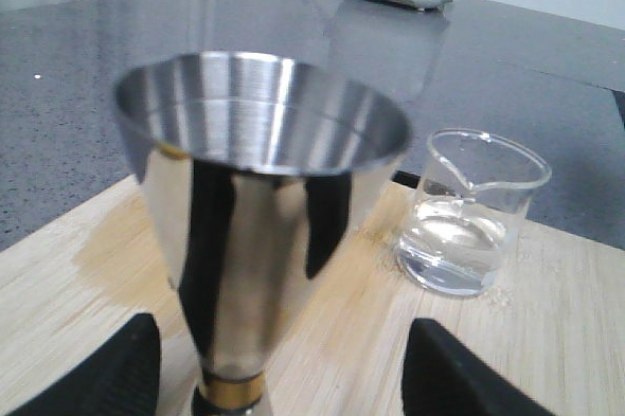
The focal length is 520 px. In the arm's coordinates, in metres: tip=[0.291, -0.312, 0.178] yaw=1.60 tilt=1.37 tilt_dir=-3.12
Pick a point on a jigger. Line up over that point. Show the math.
Jigger: pixel (261, 155)
Spot straight below the gripper: (284, 351)
Offset right in the picture ≈ -0.010 m
Offset up in the picture ≈ 0.004 m
Picture right, in the arm's axes = (cos(yaw), sin(yaw)) = (cos(1.60), sin(1.60)) = (-0.029, 1.000)
Picture up, in the arm's axes = (-sin(yaw), cos(yaw)) = (-1.000, -0.029)
Move = offset right · picture right + offset up · picture up = -0.010 · (-0.029, 1.000) + 0.004 · (-1.000, -0.029) = (-0.004, -0.010) m
Target = tip + move = (0.291, -0.312) + (-0.004, -0.010) = (0.287, -0.322) m
Distance to move = √((-0.004)² + (-0.010)²) = 0.011 m
Lined up before the move (within 0.02 m)? 0.011 < 0.02, so yes
